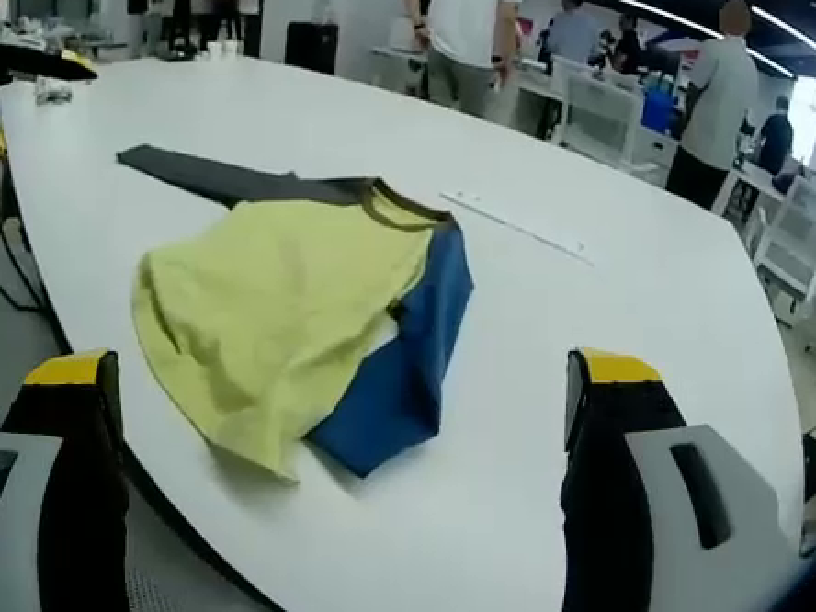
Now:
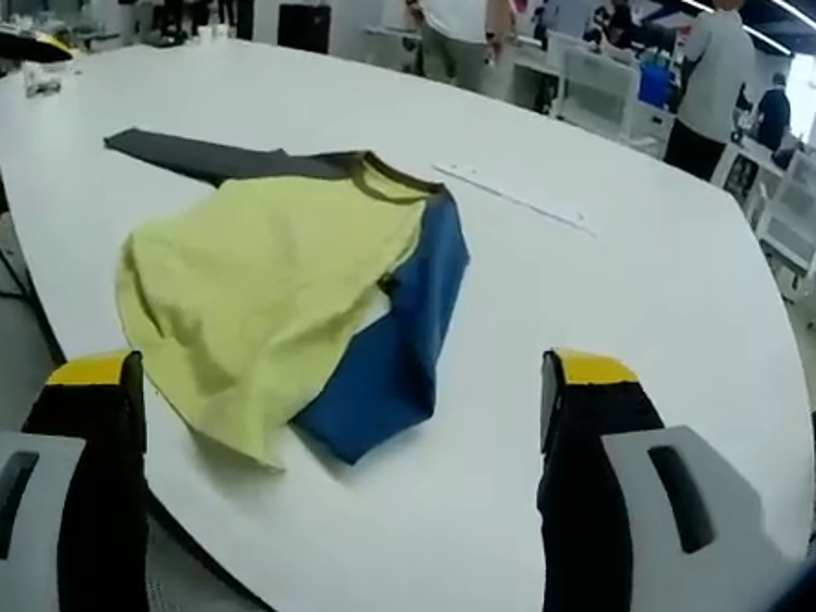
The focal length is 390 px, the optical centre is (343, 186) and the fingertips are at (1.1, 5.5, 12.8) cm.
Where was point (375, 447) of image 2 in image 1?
[384, 463]
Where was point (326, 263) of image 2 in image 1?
[335, 290]
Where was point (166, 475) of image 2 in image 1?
[183, 485]
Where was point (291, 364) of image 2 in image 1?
[305, 385]
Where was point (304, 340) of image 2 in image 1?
[317, 363]
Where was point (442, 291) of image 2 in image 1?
[446, 317]
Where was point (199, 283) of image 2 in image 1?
[214, 307]
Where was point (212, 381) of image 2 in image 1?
[229, 399]
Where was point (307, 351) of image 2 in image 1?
[319, 373]
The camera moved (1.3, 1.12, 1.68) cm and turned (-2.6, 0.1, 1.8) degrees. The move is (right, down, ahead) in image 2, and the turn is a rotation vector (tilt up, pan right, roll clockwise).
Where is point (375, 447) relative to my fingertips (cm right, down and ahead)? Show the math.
Match in image 1: (384, 463)
Lens distortion: too large to triangulate
Depth ≈ 22.4 cm
Right of the camera ≈ 2.2 cm
Down from the camera ≈ 18.0 cm
Offset = (right, down, depth) - fingertips = (2.2, 18.0, 22.4) - (1.1, 5.5, 12.8) = (1.1, 12.5, 9.6) cm
Between the fingers? no
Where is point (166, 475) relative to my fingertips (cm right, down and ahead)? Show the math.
Match in image 1: (183, 485)
Lens distortion: too large to triangulate
Depth ≈ 18.4 cm
Right of the camera ≈ -11.6 cm
Down from the camera ≈ 19.0 cm
Offset = (right, down, depth) - fingertips = (-11.6, 19.0, 18.4) - (1.1, 5.5, 12.8) = (-12.7, 13.5, 5.6) cm
Between the fingers? no
